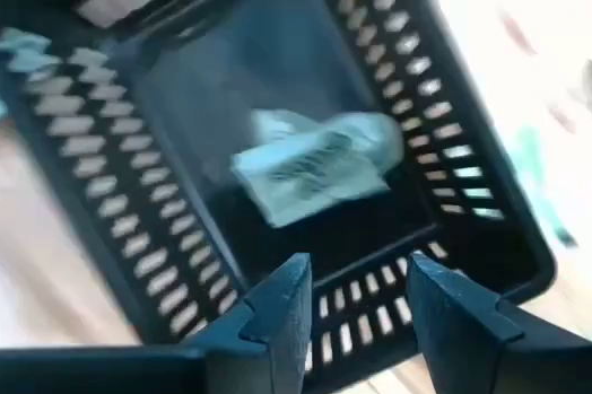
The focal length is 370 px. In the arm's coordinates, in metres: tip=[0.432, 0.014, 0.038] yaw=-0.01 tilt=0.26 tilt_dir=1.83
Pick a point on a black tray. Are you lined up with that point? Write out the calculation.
Black tray: at (214, 60)
Where the gripper would land: (361, 236)
Gap right in the picture ≈ -0.060 m
Gap up in the picture ≈ 0.072 m
Picture right, in the arm's axes = (cos(yaw), sin(yaw)) = (cos(-0.01), sin(-0.01)) = (1.000, -0.010)
Picture up, in the arm's axes = (-sin(yaw), cos(yaw)) = (0.010, 1.000)
Move = gap right × picture right + gap up × picture up = -0.060 × (1.000, -0.010) + 0.072 × (0.010, 1.000) = (-0.059, 0.073) m
Goal = tip + move = (0.432, 0.014) + (-0.059, 0.073) = (0.373, 0.087) m
Distance to move = √((-0.059)² + 0.073²) = 0.094 m
Lined up (within 0.02 m)? 0.094 ≥ 0.02, so no
